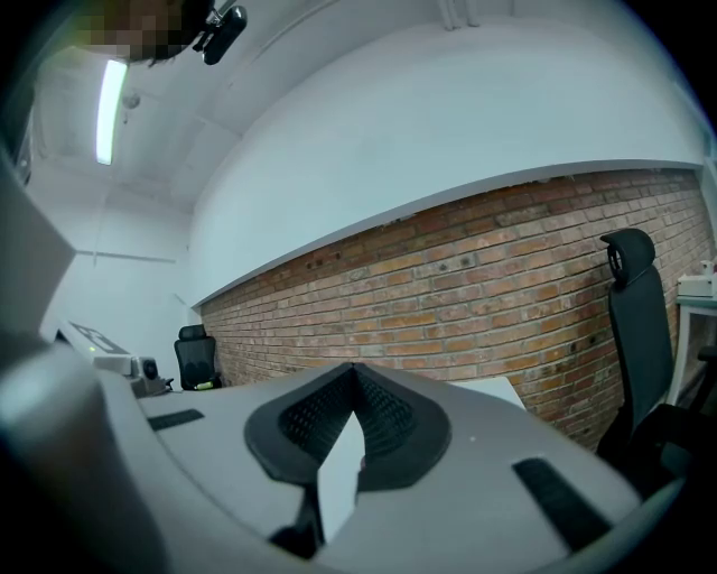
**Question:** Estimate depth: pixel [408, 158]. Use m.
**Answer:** ~0.523 metres.

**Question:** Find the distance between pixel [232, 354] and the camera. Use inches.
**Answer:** ~53.5 inches.

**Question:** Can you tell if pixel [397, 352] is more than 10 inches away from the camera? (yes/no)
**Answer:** Yes.

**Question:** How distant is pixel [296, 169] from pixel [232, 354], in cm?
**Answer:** ~169.3 centimetres.

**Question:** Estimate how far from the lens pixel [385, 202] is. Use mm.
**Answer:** ~560 millimetres.

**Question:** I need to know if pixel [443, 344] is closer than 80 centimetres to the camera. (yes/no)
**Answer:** Yes.

